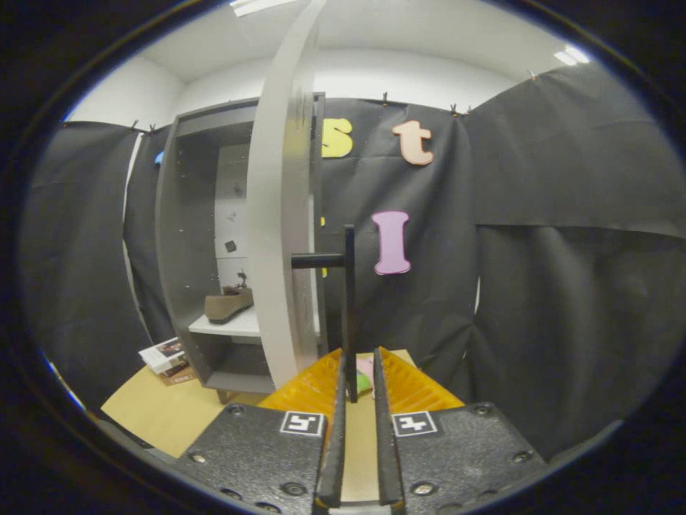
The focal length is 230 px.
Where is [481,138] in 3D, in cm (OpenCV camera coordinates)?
(67.5, -68.9, 83.8)

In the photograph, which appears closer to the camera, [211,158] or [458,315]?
[211,158]

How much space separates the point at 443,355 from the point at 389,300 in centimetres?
53.0

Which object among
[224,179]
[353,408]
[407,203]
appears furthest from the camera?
[407,203]

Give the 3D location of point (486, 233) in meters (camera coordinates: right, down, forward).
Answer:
(0.681, -0.135, 0.941)

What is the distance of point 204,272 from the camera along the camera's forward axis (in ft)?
2.116

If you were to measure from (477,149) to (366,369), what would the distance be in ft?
4.043

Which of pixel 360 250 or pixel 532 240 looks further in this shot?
pixel 360 250

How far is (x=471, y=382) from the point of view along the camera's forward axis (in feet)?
3.220

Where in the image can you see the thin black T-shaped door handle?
[349,300]

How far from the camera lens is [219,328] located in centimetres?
50.4

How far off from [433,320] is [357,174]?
911mm

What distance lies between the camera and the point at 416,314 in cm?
108.7

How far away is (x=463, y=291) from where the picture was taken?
1.042 m

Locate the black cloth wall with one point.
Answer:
(572, 250)

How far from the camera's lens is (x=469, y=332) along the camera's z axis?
3.478 ft

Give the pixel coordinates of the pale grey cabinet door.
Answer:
(282, 214)

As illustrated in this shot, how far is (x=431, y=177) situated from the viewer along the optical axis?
38.62 inches

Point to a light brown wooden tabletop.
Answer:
(164,411)

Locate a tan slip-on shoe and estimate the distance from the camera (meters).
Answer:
[229, 304], 0.568 meters

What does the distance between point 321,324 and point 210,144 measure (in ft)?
2.366

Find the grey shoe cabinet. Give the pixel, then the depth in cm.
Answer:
[193,236], 58.0 cm

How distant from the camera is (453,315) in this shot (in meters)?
1.065
